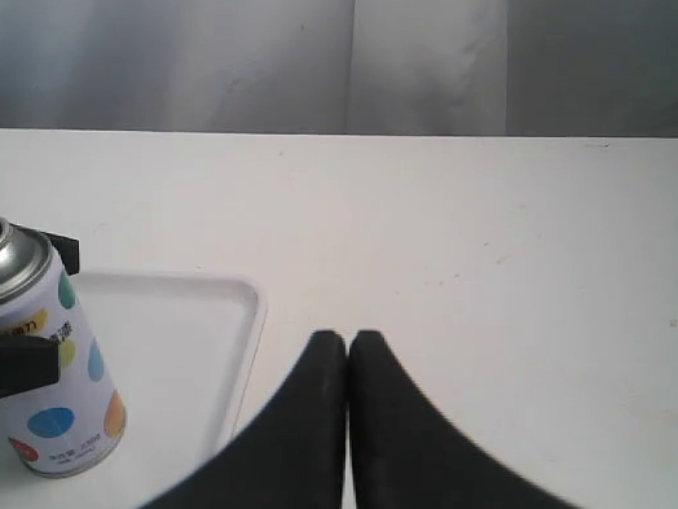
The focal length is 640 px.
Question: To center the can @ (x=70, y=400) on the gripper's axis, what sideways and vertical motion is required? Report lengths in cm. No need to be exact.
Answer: 14 cm to the left, 12 cm down.

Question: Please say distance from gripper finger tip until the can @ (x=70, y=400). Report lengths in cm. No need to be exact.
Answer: Approx. 26 cm.

